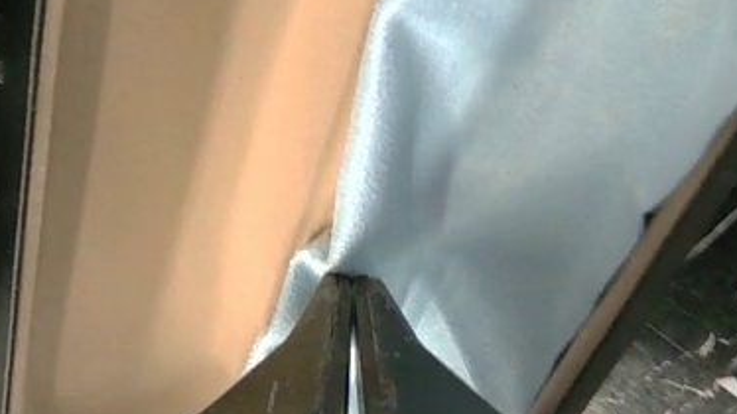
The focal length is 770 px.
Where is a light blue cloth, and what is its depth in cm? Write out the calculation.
Pixel: (564, 46)
Endpoints: (358, 87), (665, 196)
Span in the image = √((665 - 358)² + (196 - 87)²) = 326 px
Actual span ≈ 5.7 cm
Distance = focal length · actual span / span in the image = 770 · 5.7 / 326 = 13.5 cm
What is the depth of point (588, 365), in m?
0.143
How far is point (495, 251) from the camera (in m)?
0.146
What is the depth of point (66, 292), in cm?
12.3
